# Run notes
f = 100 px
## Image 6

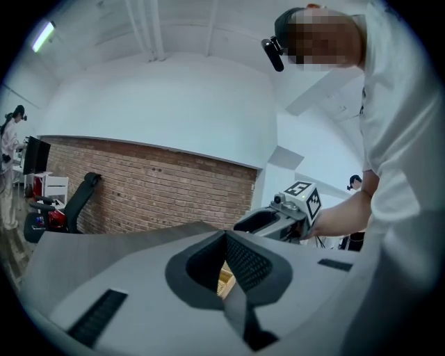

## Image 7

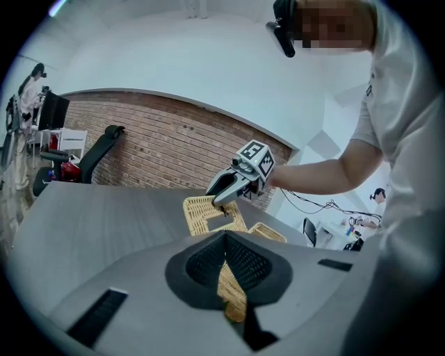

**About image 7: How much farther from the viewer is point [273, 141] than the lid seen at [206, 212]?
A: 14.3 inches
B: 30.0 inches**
B

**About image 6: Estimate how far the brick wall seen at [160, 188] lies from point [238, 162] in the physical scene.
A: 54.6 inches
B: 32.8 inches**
B

